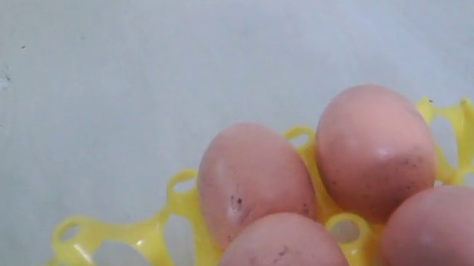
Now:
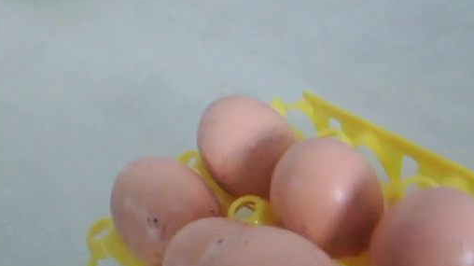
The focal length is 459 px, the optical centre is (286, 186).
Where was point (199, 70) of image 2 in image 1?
[343, 20]
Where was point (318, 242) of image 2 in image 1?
out of view
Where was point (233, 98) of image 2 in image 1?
[379, 91]
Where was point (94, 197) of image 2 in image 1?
[192, 127]
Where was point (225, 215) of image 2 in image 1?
[320, 221]
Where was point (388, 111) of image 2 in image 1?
out of view
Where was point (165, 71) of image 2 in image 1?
[307, 9]
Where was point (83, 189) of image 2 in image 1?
[184, 114]
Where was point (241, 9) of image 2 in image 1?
out of view
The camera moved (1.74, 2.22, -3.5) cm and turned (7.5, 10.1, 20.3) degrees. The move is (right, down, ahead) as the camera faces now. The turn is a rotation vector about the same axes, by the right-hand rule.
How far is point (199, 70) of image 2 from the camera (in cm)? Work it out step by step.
Same point in image 1: (343, 20)
Lens distortion: small
Without the rotation = (343, 20) rotated by (-7.5, -10.1, -20.3) degrees = (214, 89)
Parallax in y = 89 − 70 = 19 px
Pixels from centre = 89 − 186 = -97 px
Depth = (focal length × move down − pixels from centre × move ahead) / parallax = (459 × 2.22 − (-97) × (-3.5)) / 19 = (1018.98 − 339.5) / 19 = 679.48 / 19 = 35.8 cm
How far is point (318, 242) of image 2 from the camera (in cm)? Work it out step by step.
Same point in image 1: out of view, so can't triangulate
Estimated depth ≈ 16.5 cm
